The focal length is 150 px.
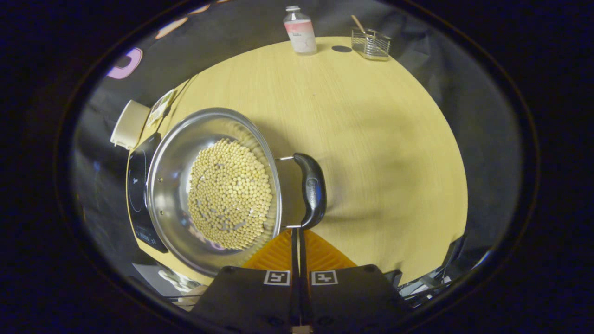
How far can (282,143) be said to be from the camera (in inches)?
8.52

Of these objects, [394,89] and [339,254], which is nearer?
[339,254]

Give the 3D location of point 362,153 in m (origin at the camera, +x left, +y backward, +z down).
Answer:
(-0.091, -0.193, -0.027)

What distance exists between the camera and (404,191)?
17.0 cm

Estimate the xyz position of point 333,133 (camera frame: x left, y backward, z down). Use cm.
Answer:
(-5.2, -20.7, -6.2)

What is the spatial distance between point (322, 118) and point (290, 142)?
0.066 meters

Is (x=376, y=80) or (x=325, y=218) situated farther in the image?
(x=376, y=80)

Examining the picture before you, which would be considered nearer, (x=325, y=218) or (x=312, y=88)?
(x=325, y=218)

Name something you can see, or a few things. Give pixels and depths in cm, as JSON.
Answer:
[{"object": "bean-filled pot", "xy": [213, 190], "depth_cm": 21.7}, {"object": "bench", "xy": [371, 139], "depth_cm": 19.4}]

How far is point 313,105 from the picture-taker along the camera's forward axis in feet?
0.731

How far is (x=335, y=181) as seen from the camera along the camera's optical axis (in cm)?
19.2

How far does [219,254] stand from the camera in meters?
0.191

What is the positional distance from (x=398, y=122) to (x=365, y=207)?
0.536 ft

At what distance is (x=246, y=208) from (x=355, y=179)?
161mm

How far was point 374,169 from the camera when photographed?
0.186 m

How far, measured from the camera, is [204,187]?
22.0 centimetres

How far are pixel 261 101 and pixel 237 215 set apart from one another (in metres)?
0.228

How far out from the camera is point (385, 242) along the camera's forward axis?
161 mm
